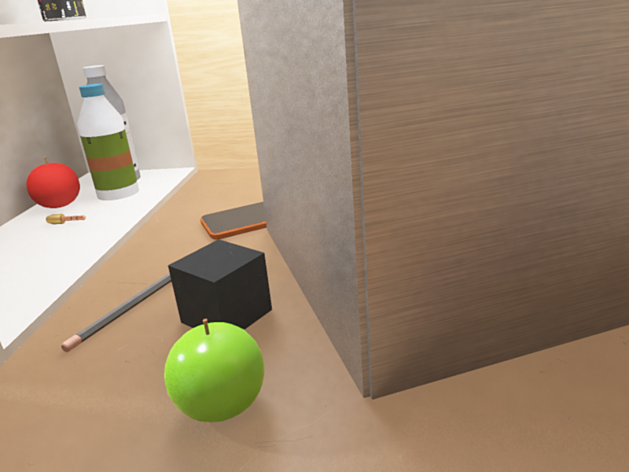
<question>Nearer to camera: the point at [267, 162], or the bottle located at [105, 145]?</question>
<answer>the point at [267, 162]</answer>
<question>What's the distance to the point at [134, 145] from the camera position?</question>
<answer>approx. 82.3 cm</answer>
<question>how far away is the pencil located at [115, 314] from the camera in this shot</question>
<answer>approx. 43.8 cm</answer>
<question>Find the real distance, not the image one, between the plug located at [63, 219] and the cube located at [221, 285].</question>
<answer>approx. 36.0 cm</answer>
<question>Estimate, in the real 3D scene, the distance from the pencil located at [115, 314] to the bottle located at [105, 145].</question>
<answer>approx. 32.5 cm</answer>
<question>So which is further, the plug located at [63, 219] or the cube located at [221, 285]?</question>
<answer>the plug</answer>
